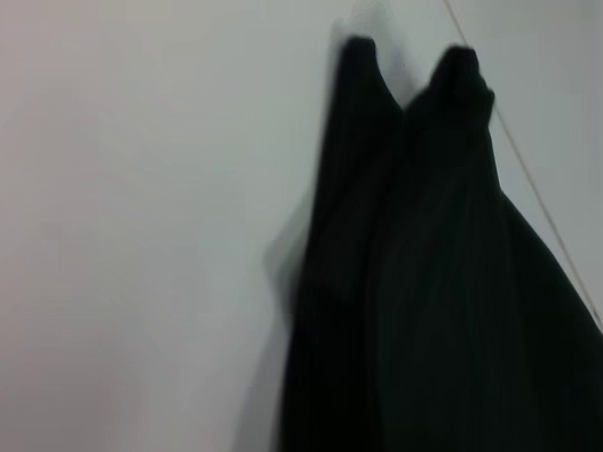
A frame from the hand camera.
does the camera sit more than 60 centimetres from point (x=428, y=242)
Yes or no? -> No
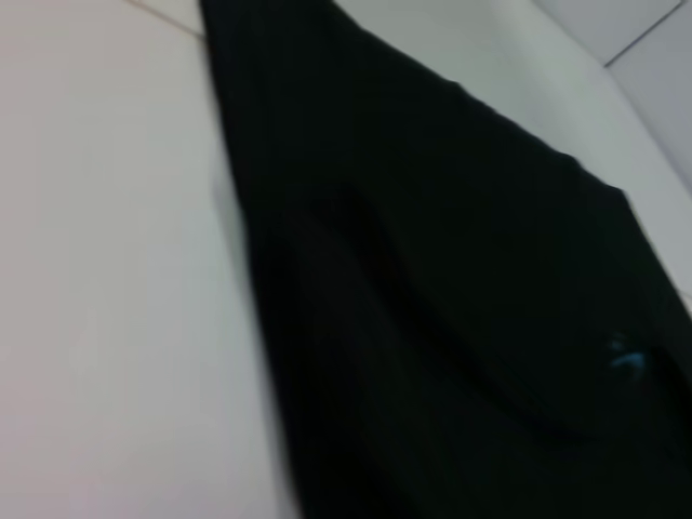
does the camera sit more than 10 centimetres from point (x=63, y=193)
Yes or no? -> Yes
